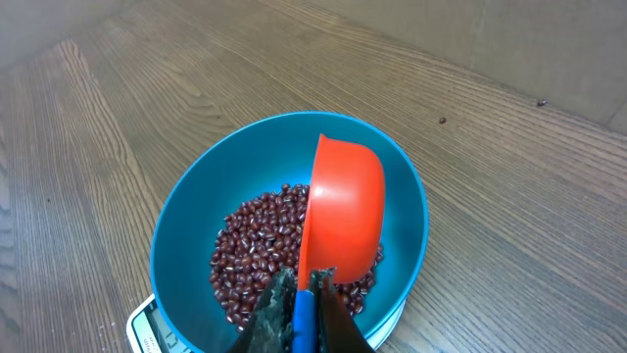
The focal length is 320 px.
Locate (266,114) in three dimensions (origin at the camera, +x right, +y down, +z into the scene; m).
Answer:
(-0.056, -0.078, 0.408)

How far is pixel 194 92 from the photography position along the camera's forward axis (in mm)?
473

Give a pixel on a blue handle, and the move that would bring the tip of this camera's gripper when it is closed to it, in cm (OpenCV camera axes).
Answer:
(305, 319), offset (-0.1, -0.3, -2.5)

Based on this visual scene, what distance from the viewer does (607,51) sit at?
25.9 cm

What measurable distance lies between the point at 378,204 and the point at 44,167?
0.513 metres

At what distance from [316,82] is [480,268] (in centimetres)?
29.2

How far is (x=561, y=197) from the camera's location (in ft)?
0.864

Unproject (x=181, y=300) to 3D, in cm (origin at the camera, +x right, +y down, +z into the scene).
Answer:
(-7.6, 7.4, 18.7)

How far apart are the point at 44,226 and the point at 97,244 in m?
0.092

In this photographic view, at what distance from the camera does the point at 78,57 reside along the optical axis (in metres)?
0.639

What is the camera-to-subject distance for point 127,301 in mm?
291

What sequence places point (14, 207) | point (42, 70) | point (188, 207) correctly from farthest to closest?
point (42, 70) → point (14, 207) → point (188, 207)

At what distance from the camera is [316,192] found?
0.373 ft

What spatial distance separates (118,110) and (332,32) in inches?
13.92

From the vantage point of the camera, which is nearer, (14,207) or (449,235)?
(449,235)

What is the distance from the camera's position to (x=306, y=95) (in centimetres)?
41.4

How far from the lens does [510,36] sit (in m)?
0.315

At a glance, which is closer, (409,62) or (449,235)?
(449,235)
